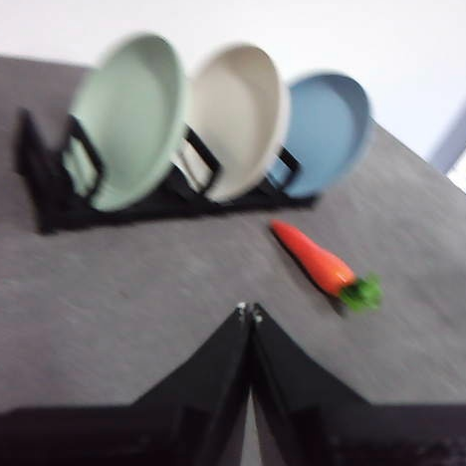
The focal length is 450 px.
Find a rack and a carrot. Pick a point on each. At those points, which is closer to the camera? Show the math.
Rack: pixel (61, 209), depth ≈ 46.6 cm
Carrot: pixel (327, 269), depth ≈ 54.7 cm
Compare the depths: 46.6 < 54.7
Closer to the camera: rack
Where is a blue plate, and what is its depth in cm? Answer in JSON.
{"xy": [329, 127], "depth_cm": 67.3}
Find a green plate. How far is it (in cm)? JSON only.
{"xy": [129, 103], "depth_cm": 52.1}
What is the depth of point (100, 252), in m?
0.47
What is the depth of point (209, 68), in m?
0.60
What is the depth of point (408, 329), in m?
0.57
